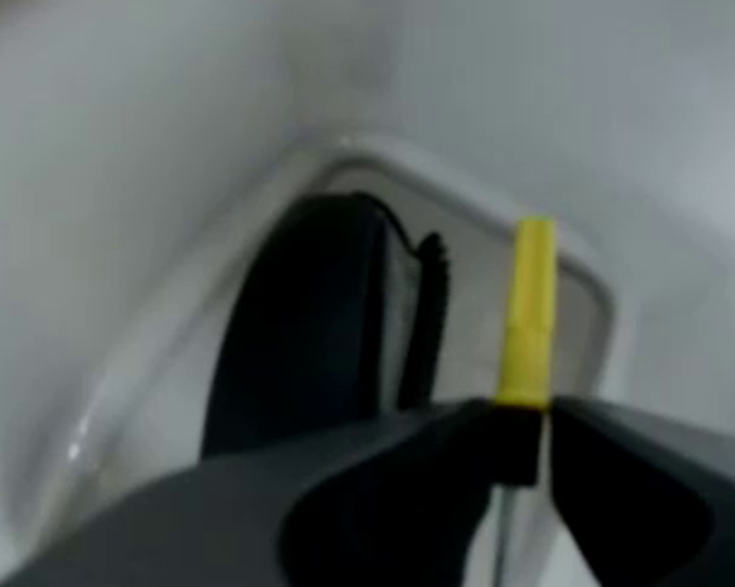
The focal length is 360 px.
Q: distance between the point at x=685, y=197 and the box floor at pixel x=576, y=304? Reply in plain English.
The distance is about 9.2 cm.

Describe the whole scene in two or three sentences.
A blurry view looks down into a pale grey or white container with rounded corners. A black, curved object with a ribbed black part beside it rests inside, and a slim item with a bright yellow end appears near the tips of the gripper. The gripper's dark grey and black fingers reach in from the bottom of the picture.

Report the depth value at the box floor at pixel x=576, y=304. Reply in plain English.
Roughly 19.6 cm from the viewpoint.

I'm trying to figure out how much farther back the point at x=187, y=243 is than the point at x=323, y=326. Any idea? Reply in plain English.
6.6 cm, approximately.

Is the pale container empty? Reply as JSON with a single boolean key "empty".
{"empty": false}

